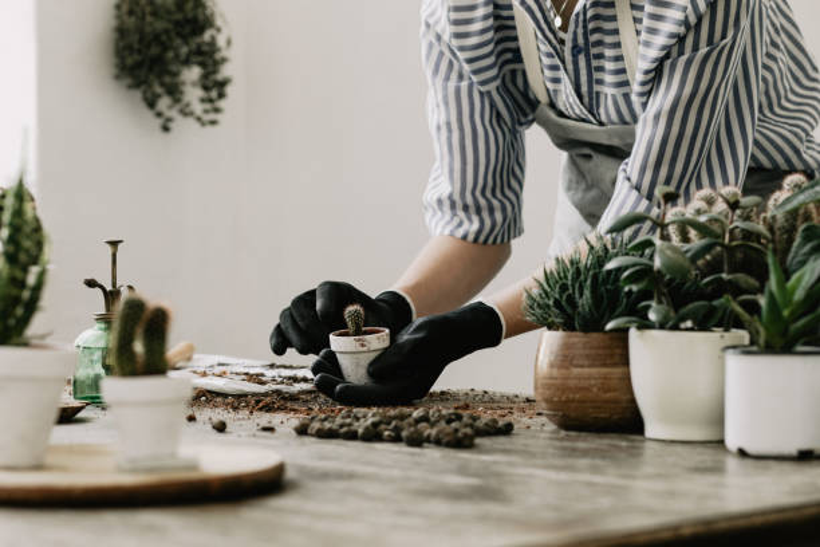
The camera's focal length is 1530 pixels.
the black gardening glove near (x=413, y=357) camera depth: 5.9 ft
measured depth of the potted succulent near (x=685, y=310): 4.7 ft
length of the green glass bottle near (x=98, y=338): 0.6 ft
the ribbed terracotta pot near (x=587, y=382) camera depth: 5.0 ft
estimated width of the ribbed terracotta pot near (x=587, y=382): 0.4 ft
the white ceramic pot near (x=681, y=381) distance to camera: 4.7 ft
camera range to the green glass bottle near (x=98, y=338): 6.0 ft
